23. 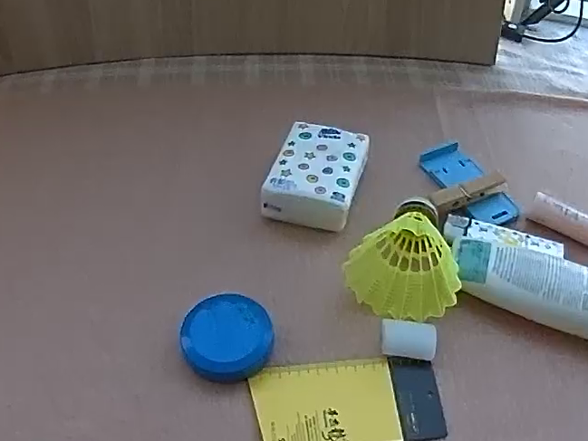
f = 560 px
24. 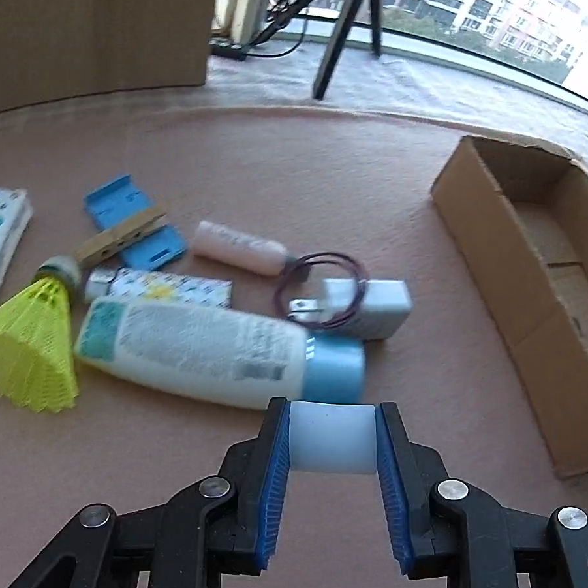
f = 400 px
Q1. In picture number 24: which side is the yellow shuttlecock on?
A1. Left.

